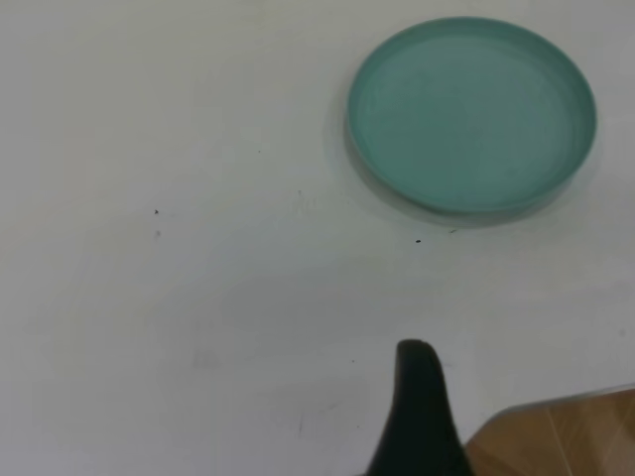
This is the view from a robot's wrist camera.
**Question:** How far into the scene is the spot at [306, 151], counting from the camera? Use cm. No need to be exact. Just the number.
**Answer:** 51

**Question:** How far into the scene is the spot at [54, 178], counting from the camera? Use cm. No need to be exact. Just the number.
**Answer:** 51

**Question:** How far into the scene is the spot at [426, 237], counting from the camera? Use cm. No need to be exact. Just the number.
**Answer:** 47

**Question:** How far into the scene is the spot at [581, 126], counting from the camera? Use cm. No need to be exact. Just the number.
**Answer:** 50

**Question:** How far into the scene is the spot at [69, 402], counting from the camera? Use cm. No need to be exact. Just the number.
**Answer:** 43

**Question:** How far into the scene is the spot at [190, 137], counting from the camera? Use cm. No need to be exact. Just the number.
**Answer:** 52

